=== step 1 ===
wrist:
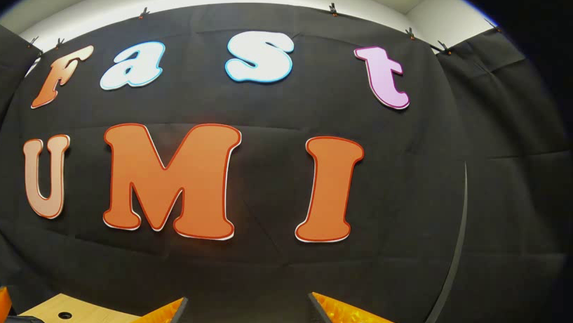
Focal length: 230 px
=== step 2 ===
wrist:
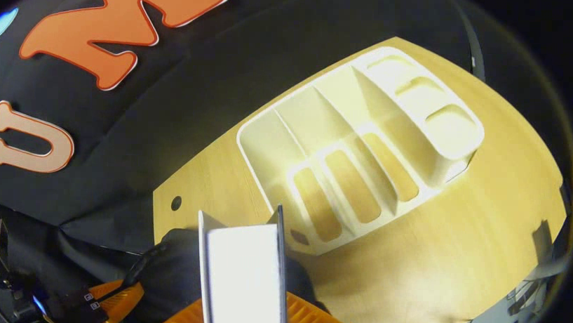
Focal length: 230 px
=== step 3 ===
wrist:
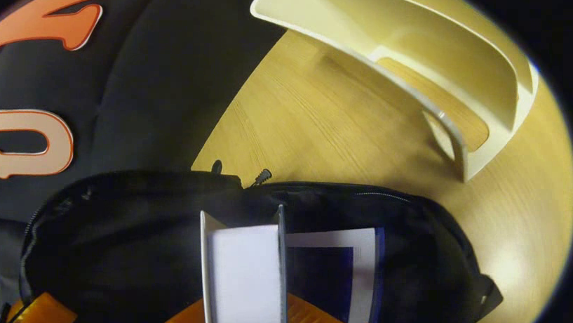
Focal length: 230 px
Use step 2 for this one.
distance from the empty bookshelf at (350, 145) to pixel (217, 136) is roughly 416 millimeters
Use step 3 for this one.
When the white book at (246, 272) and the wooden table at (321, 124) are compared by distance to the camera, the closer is the white book.
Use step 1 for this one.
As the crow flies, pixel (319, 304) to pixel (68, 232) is 715 millimeters.
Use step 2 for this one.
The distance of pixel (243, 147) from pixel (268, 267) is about 293 millimeters.
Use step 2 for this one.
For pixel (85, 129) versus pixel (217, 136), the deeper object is pixel (217, 136).
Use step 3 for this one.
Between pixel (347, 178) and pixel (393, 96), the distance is 139 millimeters.
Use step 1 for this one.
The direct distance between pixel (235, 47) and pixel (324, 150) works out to 407 millimeters.
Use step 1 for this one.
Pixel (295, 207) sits 519 millimeters from the camera.
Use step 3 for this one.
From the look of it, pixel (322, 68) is 356 millimeters from the camera.
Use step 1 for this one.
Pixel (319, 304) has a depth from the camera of 109 millimeters.
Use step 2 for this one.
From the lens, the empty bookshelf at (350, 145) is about 466 millimeters away.
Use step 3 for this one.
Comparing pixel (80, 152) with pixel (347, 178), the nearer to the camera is pixel (347, 178).
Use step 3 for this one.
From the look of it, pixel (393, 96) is 253 millimeters from the camera.
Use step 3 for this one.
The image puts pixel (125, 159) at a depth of 495 millimeters.
